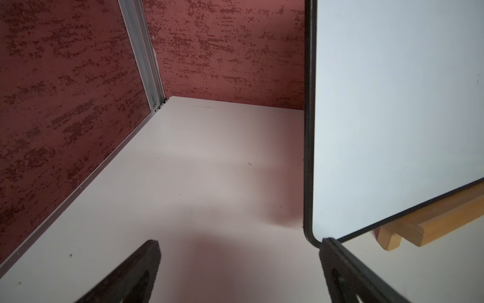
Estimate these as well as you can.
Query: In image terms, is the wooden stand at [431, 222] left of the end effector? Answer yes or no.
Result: No
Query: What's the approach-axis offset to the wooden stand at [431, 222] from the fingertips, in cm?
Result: 5.2 centimetres
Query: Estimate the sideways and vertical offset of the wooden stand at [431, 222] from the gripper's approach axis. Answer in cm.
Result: Right by 18.1 centimetres and down by 4.2 centimetres
